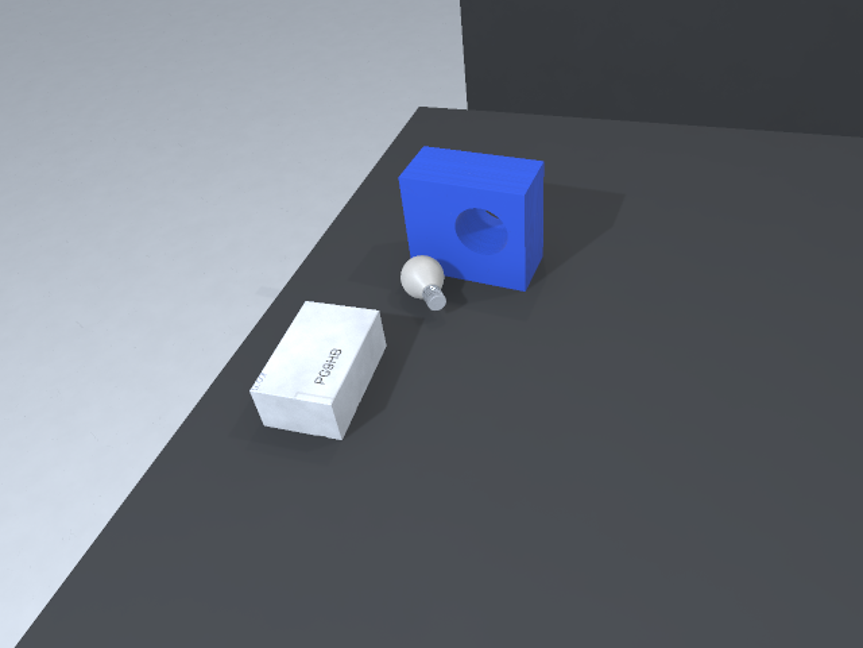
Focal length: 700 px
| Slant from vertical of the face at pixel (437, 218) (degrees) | 0 |
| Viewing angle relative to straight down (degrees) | 47 |
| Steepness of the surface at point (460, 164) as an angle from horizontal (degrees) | 0 |
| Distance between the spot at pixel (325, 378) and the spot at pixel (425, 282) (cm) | 13.8 |
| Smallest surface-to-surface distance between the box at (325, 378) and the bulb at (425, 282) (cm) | 4.6 |
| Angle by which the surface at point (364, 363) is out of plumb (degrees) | 0 |
